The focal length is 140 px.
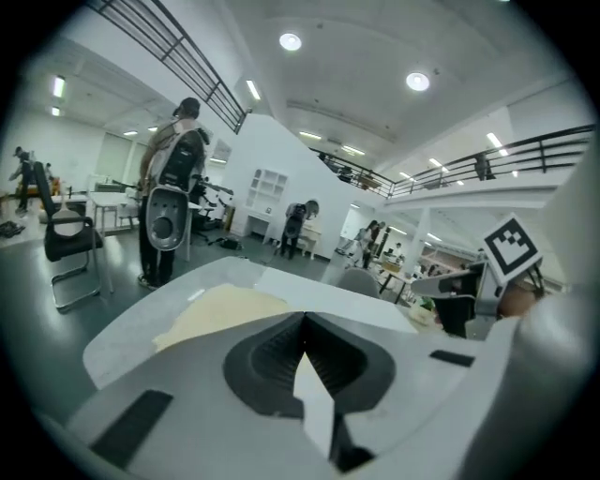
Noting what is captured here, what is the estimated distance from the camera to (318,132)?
678.1 centimetres

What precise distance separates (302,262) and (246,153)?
139.87 inches

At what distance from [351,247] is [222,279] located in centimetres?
617.3

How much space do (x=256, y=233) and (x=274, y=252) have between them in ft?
4.11

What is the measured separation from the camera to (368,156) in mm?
7091

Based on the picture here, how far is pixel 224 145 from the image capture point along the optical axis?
3492 millimetres

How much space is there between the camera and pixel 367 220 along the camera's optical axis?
19.474 ft

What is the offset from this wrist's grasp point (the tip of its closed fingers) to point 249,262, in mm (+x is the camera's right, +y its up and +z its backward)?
(-253, -51, -528)

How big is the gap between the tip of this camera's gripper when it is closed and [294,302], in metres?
0.40

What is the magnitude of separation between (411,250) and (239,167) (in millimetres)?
5245

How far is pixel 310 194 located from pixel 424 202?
311.5 cm

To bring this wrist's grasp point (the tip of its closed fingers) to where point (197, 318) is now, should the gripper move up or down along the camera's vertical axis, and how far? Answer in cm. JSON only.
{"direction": "down", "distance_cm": 11.3}

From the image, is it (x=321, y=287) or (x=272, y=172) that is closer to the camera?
(x=321, y=287)

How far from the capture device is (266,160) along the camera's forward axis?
365.6cm

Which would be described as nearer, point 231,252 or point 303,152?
point 231,252

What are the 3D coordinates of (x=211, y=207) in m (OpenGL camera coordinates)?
(-2.060, 0.754, -2.853)

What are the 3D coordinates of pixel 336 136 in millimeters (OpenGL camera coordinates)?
(1853, 5705, -6585)

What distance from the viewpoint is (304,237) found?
3.71m

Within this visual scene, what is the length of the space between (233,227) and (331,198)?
9.094ft

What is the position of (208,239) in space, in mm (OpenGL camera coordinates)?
(-1821, 23, -2466)

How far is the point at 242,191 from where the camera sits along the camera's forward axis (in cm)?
376.7

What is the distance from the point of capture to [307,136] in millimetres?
7154

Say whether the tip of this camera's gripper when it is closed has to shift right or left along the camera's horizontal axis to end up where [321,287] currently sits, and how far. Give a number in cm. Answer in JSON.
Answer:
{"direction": "right", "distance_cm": 8.2}

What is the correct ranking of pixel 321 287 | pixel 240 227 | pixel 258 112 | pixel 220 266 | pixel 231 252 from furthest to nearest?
pixel 258 112 → pixel 240 227 → pixel 231 252 → pixel 321 287 → pixel 220 266

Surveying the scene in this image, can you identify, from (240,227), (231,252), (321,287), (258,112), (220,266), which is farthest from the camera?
(258,112)

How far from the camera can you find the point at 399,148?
16.054ft

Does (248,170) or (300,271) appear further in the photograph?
(248,170)
